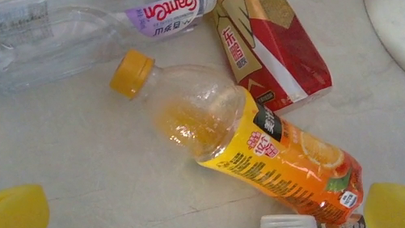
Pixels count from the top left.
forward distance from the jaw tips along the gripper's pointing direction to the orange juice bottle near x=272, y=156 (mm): 102
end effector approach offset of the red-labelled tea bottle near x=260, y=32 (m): 0.178
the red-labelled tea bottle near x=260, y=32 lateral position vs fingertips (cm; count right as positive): 4.6
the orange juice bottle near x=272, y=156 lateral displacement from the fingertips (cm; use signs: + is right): 4.7
